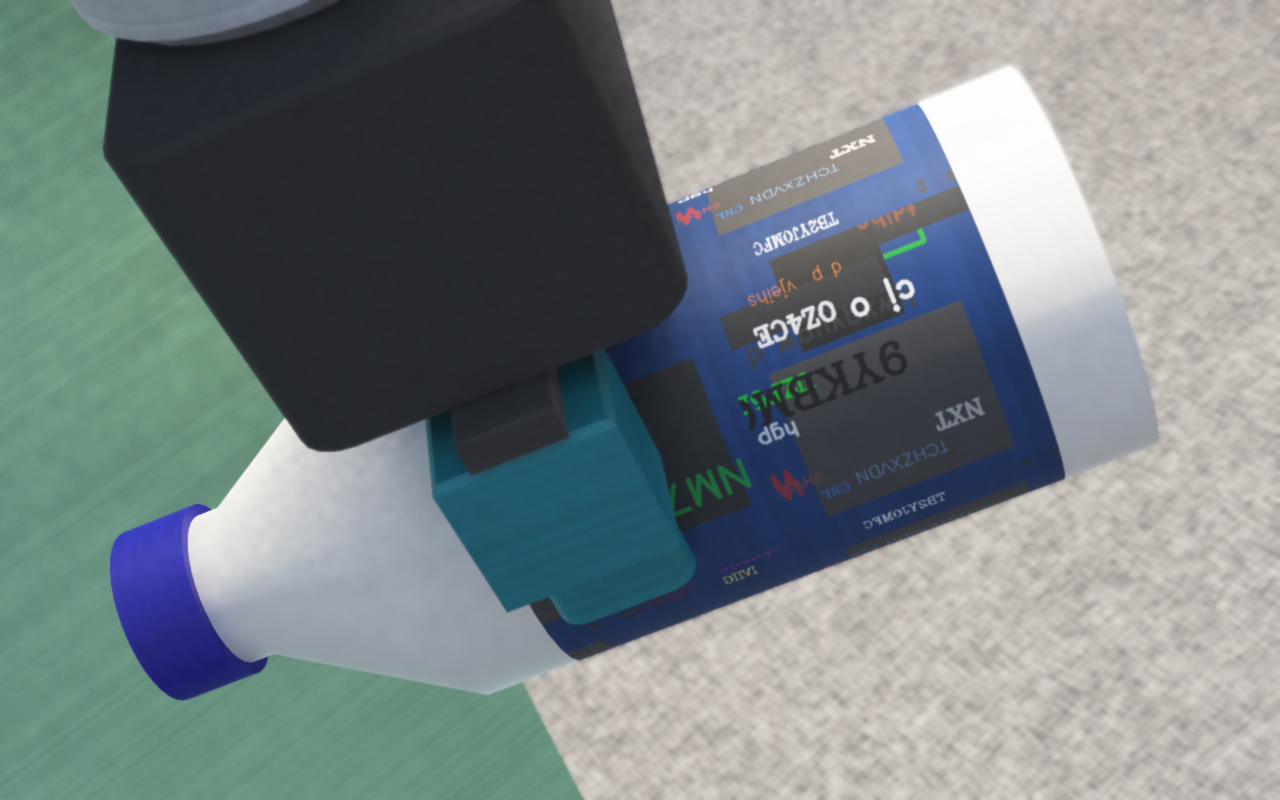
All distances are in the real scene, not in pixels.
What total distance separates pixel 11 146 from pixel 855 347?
0.151 metres

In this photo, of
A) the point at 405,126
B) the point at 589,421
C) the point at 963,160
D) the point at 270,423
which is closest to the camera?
the point at 405,126

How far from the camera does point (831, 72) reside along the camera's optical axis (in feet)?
6.640

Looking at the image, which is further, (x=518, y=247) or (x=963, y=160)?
(x=963, y=160)

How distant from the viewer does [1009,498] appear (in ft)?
0.992

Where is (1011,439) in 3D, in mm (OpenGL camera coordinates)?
(54, -6, -286)

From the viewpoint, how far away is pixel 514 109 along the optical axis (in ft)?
0.729

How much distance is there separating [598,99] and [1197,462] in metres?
1.363

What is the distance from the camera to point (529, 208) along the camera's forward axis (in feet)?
0.758

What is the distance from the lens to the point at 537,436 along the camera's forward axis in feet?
0.806

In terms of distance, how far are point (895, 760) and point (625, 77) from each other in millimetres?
1180

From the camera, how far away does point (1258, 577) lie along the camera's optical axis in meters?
1.424

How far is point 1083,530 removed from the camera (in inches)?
59.08

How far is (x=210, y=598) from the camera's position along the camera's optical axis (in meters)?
0.312

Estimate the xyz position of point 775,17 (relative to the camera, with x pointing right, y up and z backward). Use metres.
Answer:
(0.147, 0.416, -2.126)

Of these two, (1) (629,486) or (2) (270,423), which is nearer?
(1) (629,486)

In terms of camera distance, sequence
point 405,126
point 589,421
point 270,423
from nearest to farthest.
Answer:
1. point 405,126
2. point 589,421
3. point 270,423

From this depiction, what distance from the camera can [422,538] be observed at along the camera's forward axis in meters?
0.289

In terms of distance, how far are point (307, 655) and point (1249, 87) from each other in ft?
5.449

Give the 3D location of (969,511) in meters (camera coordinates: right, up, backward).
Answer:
(0.051, -0.017, -0.301)

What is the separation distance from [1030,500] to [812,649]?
212 mm
